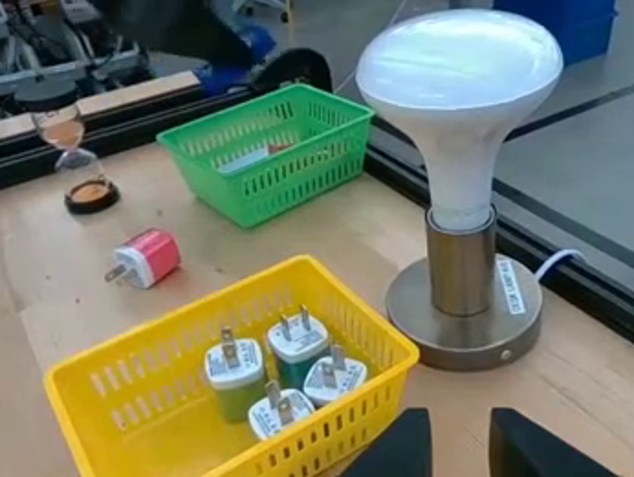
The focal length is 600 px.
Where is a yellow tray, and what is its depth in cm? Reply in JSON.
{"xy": [143, 393], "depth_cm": 32.0}
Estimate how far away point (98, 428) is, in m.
0.298
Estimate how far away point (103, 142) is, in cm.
59.0
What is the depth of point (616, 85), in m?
2.790
